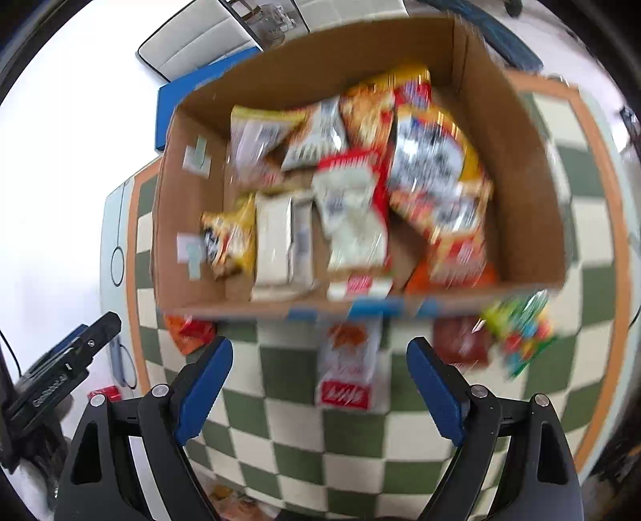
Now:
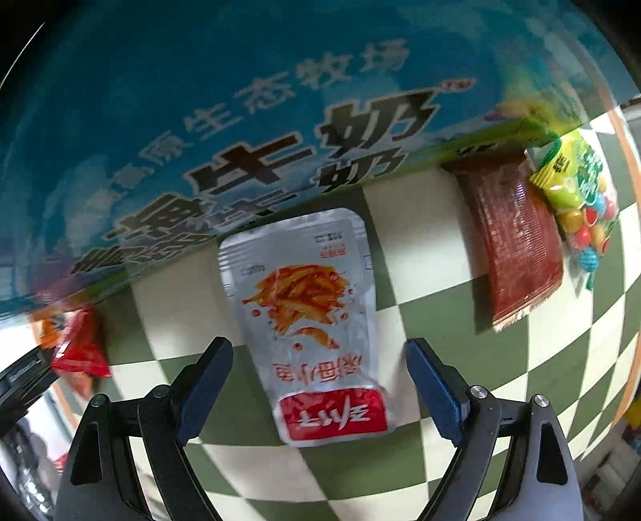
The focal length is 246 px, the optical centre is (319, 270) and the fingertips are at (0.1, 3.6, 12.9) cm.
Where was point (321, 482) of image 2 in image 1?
[325, 435]
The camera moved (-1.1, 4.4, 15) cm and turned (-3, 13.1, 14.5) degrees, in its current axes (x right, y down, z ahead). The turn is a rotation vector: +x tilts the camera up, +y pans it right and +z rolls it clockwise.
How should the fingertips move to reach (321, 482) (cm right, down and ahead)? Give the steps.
Same point in image 1: (325, 435)
Lens distortion: too large to triangulate
Depth by eye ~ 14.0 cm
Right of the camera ~ 0.2 cm
Down from the camera ~ 16.7 cm
Offset = (right, down, depth) - fingertips = (0.2, 16.7, 14.0) - (0.1, 3.6, 12.9) = (0.1, 13.1, 1.1) cm
Between the fingers? no
